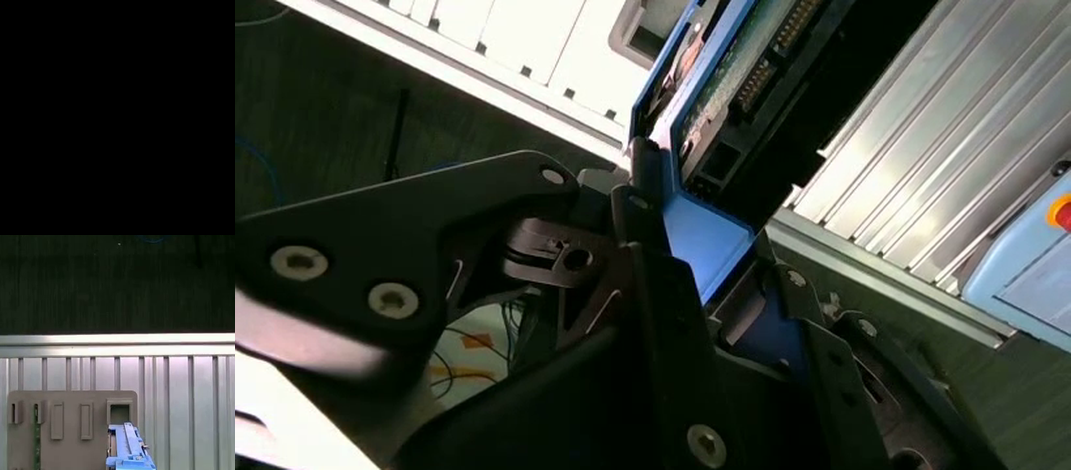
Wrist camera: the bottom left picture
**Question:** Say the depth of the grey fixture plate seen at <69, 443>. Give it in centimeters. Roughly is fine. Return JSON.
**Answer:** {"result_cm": 44}

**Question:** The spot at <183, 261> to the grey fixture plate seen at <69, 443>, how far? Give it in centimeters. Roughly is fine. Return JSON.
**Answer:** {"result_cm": 111}

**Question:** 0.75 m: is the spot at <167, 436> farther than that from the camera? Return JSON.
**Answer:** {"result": false}

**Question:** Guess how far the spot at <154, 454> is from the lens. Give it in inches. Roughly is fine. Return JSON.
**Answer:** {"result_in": 18}

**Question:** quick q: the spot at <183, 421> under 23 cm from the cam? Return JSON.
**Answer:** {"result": false}

